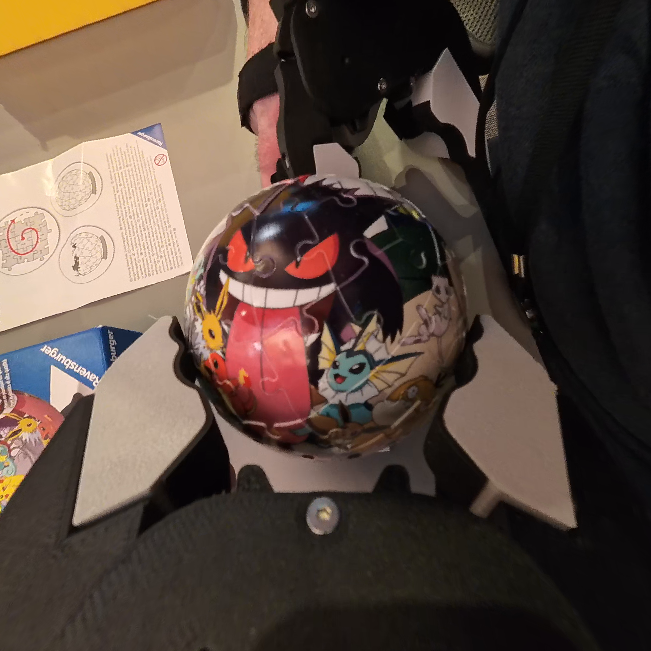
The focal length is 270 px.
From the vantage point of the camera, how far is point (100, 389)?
0.08 metres

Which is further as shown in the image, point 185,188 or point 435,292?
point 185,188

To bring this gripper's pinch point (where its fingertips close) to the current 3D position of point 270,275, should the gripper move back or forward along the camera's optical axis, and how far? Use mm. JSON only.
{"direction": "back", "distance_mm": 60}

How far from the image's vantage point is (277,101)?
0.507 ft

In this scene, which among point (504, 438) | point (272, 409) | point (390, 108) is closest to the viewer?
point (504, 438)

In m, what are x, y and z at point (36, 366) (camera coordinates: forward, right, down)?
(0.169, -0.179, 0.025)

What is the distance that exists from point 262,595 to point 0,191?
1.289 ft

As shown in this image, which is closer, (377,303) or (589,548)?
(589,548)

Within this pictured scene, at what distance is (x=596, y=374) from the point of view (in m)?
0.17

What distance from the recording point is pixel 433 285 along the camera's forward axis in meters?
0.09

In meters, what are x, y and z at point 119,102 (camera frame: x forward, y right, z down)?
(0.257, -0.194, -0.210)

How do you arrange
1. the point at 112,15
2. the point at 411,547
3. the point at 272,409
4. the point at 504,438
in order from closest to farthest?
the point at 411,547
the point at 504,438
the point at 272,409
the point at 112,15

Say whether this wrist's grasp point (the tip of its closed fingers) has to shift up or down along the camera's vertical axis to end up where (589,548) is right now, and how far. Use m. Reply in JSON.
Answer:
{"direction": "down", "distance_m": 0.050}

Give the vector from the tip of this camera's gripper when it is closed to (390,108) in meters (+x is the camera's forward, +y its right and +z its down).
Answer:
(0.040, 0.043, -0.134)

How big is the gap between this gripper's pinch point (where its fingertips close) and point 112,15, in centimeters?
38.7

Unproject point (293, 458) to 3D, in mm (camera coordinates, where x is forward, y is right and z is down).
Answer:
(197, -23, 96)

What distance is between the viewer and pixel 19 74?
0.886 ft

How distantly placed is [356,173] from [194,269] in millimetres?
103

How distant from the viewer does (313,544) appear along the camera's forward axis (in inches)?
1.79

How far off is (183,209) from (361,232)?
21.5 centimetres

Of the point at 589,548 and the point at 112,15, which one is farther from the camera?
the point at 112,15

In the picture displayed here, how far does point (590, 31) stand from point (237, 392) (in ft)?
0.67

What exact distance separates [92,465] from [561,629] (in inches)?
3.45

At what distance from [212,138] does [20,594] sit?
0.30 metres

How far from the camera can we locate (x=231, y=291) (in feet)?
0.28

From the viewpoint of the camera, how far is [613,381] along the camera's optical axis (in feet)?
0.52

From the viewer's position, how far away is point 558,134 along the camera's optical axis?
13.8 centimetres
